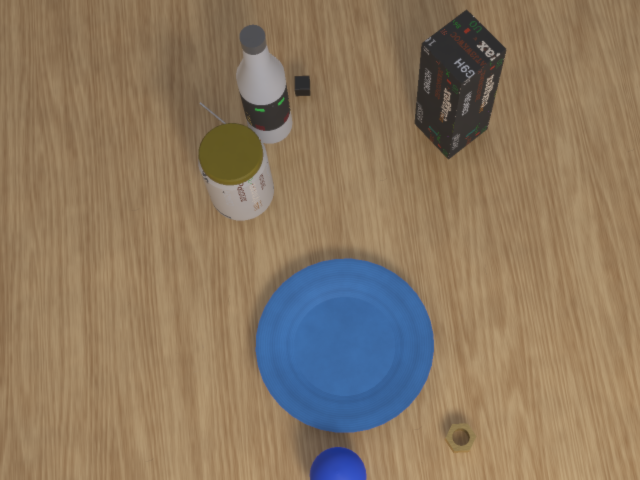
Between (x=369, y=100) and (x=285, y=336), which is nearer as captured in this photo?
(x=285, y=336)

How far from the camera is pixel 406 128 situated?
1.428 m

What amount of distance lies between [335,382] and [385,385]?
62mm

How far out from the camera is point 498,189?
1.394 metres

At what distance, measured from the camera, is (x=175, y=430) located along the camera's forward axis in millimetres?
1308

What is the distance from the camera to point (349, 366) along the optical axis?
1321 millimetres

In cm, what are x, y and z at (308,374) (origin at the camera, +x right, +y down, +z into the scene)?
(-1.4, 16.7, 132.0)

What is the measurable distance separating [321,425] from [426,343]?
6.45 inches

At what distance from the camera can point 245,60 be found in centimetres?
125.7

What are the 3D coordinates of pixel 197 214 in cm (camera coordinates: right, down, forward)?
(-16.1, -3.4, 140.1)

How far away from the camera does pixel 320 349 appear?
1.329 metres

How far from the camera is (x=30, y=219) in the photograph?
1.409 metres

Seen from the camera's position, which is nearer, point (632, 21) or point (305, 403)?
point (305, 403)

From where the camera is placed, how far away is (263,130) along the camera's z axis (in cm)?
139.2

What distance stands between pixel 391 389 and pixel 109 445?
352 millimetres

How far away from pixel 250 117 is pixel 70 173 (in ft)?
0.857

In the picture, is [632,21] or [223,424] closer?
[223,424]
